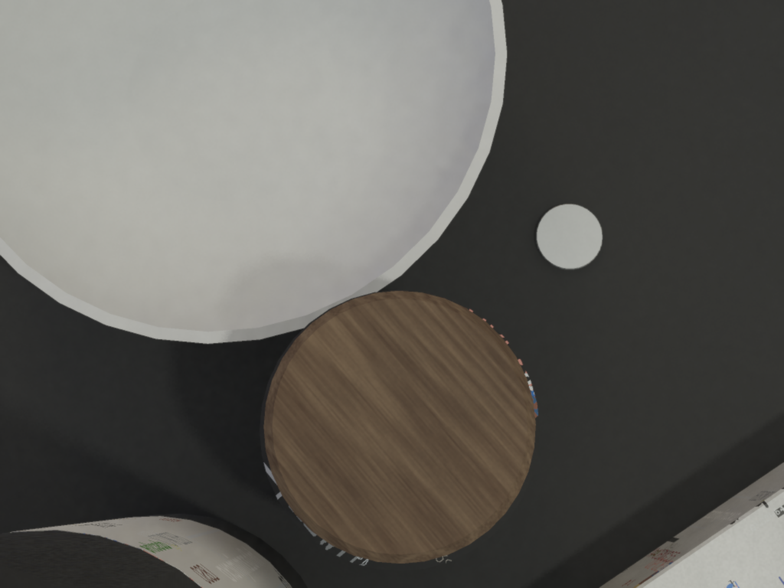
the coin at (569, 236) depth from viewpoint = 42.2 cm
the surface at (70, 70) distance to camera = 42.1 cm
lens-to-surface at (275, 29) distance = 42.8 cm
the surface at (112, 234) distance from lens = 40.9 cm
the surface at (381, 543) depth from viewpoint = 31.6 cm
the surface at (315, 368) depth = 32.1 cm
